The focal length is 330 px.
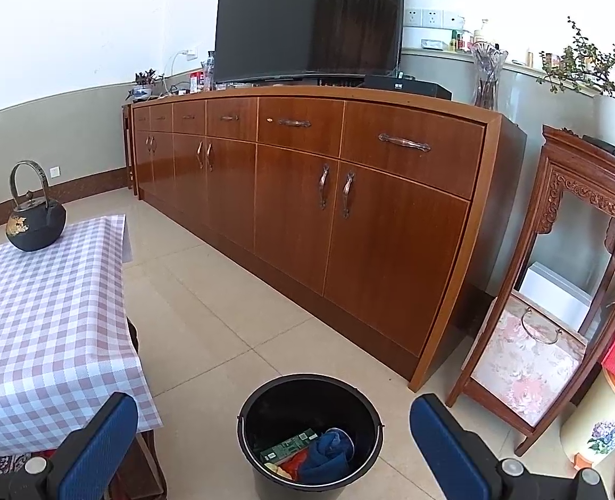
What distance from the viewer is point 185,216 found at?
5.683 ft

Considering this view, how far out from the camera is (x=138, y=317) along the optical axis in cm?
104.7

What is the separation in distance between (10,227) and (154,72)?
230.9 centimetres

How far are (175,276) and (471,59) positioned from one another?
56.73 inches

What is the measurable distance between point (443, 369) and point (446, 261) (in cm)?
44.2

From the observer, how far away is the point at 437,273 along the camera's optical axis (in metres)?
0.76

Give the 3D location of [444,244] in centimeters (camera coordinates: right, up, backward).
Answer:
(32.4, 2.2, -72.7)

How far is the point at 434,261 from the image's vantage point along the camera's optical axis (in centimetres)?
75.8

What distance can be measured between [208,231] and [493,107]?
1.35m

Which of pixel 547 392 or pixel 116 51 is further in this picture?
pixel 116 51

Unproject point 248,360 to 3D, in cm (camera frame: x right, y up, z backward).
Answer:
(-17.5, -32.9, -92.4)

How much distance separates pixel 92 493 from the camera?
0.05m

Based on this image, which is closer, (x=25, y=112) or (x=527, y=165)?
(x=527, y=165)

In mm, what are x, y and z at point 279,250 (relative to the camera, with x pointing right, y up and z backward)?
(-103, -2, -1194)

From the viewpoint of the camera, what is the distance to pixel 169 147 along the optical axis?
5.481 feet

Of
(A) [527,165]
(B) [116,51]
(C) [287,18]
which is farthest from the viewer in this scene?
(B) [116,51]

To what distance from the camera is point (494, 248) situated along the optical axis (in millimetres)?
903

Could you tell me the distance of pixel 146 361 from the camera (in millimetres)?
860

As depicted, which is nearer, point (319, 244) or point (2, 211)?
point (319, 244)

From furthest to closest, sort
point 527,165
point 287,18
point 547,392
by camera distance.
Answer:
point 287,18 > point 527,165 > point 547,392

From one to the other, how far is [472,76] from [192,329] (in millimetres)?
1294

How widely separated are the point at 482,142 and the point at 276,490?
2.552ft

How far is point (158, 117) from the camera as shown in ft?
5.57
